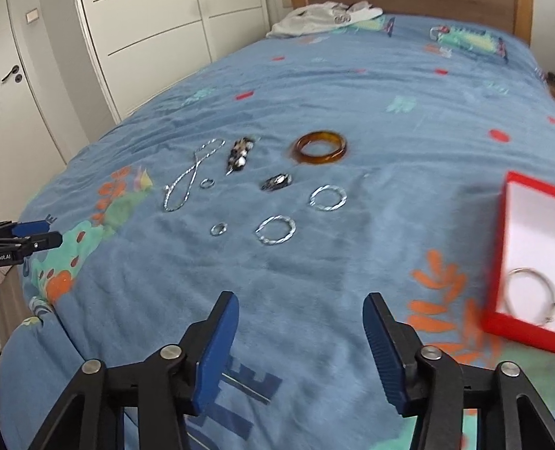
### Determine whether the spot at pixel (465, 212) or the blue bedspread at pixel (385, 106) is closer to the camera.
The spot at pixel (465, 212).

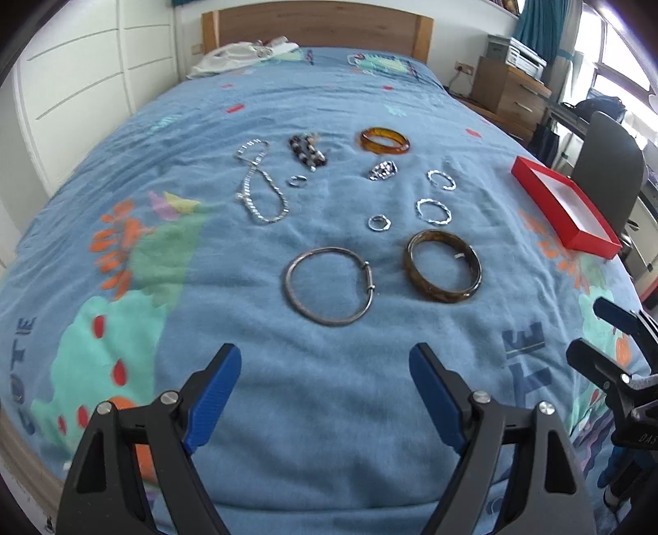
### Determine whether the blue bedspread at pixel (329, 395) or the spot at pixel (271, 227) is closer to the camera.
The blue bedspread at pixel (329, 395).

